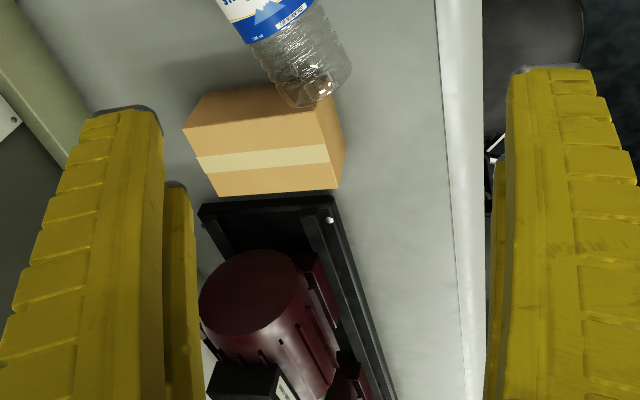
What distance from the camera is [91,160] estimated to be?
115 millimetres

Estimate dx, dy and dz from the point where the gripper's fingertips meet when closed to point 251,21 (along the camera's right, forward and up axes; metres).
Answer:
(-0.052, 0.166, 0.108)

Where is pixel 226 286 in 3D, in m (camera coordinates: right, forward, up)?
(-0.097, 0.465, -0.090)

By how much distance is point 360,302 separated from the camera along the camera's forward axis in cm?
61.0

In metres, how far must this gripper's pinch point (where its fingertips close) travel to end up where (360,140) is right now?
0.305

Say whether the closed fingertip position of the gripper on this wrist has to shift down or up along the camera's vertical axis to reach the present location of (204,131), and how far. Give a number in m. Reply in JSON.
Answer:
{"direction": "up", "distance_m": 0.043}

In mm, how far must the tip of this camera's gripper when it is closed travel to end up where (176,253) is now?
58

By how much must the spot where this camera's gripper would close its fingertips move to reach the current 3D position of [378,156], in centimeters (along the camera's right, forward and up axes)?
(5.6, 31.0, 2.8)

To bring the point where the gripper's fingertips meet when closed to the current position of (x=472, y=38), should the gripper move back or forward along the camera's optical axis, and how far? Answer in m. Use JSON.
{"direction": "forward", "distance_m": 0.224}

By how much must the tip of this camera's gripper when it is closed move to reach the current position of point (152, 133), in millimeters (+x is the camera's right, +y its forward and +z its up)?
(-52, -17, 3)

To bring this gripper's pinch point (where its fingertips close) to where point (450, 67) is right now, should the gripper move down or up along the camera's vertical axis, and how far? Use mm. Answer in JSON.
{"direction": "up", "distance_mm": 95}

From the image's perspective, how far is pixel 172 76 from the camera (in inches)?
16.95

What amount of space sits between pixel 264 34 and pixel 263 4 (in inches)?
0.80

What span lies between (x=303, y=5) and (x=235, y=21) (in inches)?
1.96

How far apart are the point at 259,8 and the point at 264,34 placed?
0.018 m

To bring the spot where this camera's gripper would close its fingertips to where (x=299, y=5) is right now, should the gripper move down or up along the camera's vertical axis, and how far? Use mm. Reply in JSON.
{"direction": "up", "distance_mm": 118}

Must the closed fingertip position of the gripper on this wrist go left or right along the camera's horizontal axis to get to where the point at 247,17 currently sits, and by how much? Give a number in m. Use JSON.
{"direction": "left", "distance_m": 0.054}

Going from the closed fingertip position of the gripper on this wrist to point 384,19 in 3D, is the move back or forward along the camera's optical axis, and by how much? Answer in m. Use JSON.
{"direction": "forward", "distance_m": 0.213}

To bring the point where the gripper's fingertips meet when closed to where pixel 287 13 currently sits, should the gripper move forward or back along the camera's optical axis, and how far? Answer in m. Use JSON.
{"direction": "forward", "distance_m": 0.163}

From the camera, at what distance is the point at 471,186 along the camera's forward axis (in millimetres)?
473
